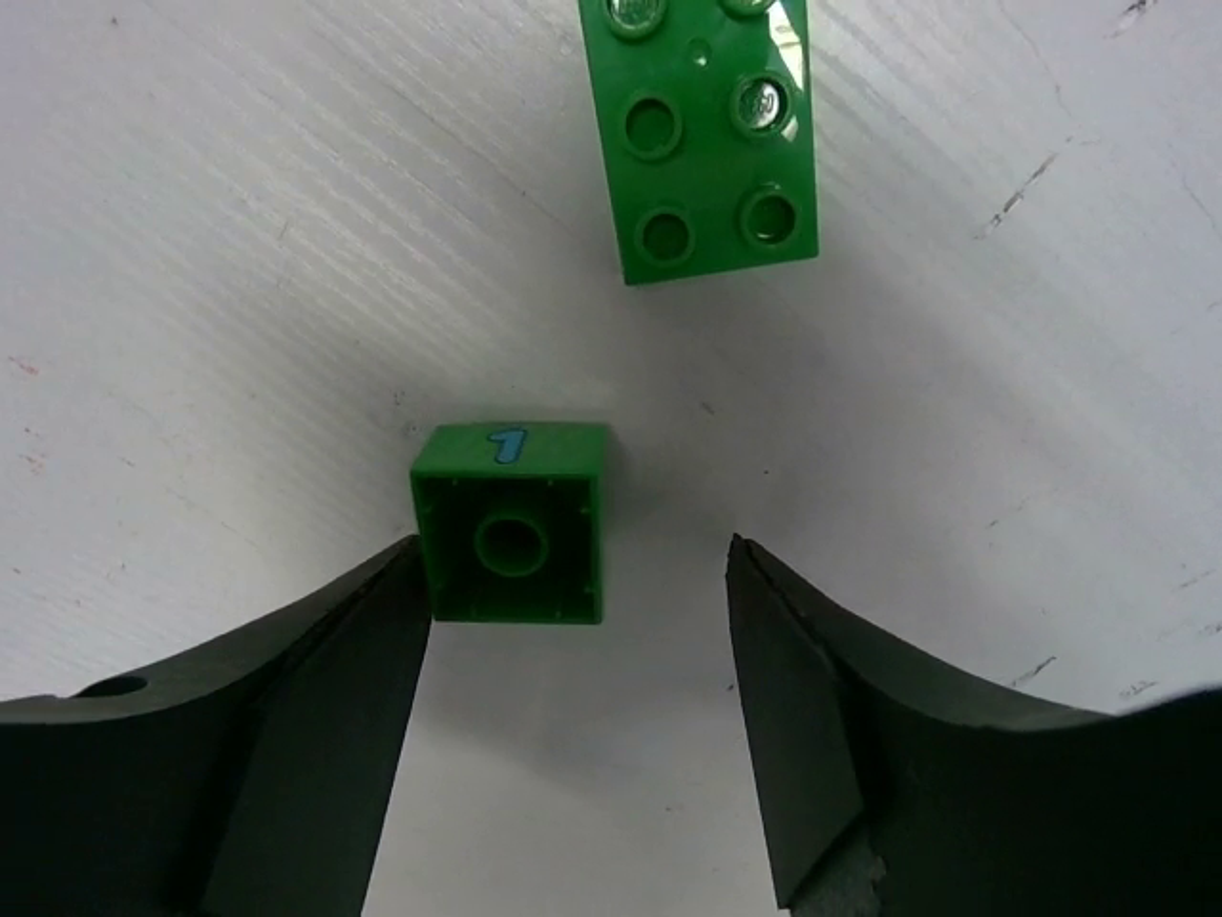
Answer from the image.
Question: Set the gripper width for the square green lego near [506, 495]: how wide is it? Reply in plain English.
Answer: 32 millimetres, roughly.

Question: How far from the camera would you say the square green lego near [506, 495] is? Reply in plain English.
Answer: Close to 132 millimetres.

